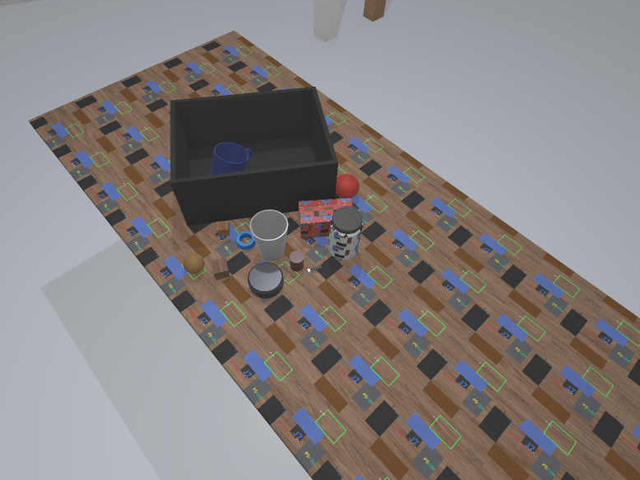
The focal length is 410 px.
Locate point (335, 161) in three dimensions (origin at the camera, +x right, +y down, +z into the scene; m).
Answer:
(0.037, -0.193, 1.003)

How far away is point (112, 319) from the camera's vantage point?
1.754 meters

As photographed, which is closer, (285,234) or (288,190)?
(285,234)

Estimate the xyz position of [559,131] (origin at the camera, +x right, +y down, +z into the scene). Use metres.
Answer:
(1.466, -0.664, 2.523)

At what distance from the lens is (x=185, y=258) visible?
97.9 cm

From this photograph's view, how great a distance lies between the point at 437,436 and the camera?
0.826 metres

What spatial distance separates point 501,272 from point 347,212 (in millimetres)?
430

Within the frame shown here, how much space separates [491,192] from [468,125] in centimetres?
53.1

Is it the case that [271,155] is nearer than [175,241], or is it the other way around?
[175,241]

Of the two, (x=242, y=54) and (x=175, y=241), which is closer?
(x=175, y=241)

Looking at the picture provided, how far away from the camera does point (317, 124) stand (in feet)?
3.749

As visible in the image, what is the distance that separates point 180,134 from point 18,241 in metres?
1.391

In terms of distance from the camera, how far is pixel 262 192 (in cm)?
103.6

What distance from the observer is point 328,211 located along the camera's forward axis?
1.046m

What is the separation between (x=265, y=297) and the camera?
969 millimetres

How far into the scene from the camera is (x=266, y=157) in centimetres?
123.2

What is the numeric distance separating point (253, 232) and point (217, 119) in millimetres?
406

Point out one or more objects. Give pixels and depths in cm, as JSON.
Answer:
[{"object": "cylinder", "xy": [296, 261], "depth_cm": 99.1}, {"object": "box", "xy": [318, 215], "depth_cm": 103.8}, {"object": "mug", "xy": [231, 156], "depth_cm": 107.3}, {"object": "can", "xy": [265, 280], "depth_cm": 96.8}]
